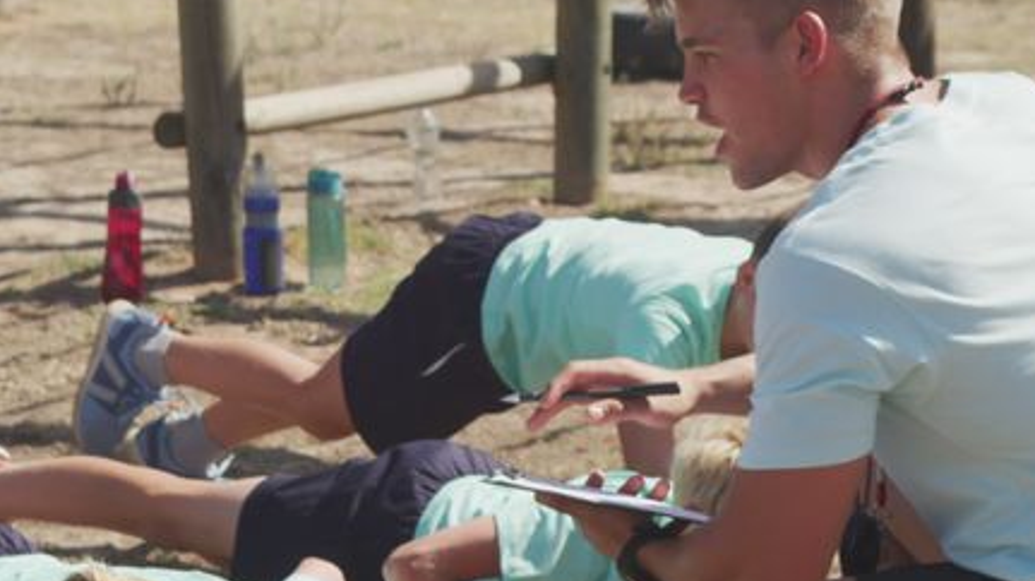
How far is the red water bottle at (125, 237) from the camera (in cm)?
731.2
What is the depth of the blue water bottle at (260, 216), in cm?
741.0
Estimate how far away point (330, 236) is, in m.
7.465
